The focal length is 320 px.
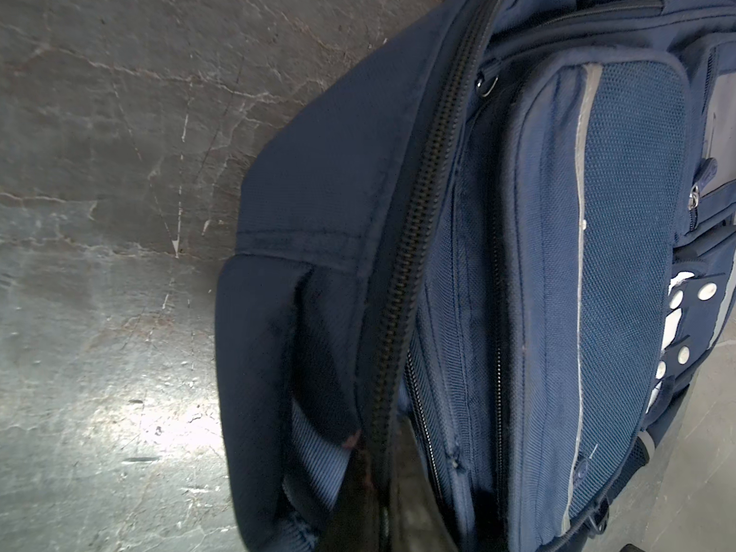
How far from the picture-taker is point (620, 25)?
139 millimetres

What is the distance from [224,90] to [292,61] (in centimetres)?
3.0

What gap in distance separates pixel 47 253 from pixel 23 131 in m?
0.035

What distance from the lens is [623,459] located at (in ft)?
0.656

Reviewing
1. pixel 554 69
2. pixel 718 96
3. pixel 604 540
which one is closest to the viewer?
pixel 554 69

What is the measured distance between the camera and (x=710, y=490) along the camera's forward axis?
56.0 centimetres

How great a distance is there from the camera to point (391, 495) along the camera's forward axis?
71mm

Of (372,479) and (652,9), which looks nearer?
(372,479)

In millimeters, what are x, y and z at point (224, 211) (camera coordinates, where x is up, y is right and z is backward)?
(25, -58, -131)

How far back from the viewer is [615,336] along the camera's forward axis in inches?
6.44

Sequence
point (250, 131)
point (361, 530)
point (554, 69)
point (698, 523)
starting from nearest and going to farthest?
point (361, 530) → point (554, 69) → point (250, 131) → point (698, 523)

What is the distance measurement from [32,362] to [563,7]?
0.247 metres

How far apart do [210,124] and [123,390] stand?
0.100 meters

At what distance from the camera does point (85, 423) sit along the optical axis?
0.124 meters

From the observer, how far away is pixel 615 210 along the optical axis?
14.3 centimetres

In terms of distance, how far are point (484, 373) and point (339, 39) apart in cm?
14.5

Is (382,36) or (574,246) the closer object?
(574,246)

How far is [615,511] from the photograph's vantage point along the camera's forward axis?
18.22 inches

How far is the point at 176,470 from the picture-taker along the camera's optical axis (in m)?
0.143

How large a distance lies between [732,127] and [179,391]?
0.393m

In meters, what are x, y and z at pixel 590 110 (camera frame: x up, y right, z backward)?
(0.061, 0.088, -0.118)

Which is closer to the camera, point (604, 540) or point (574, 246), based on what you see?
point (574, 246)

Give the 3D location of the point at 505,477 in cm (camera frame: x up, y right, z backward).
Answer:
(-7.5, 5.6, -12.9)
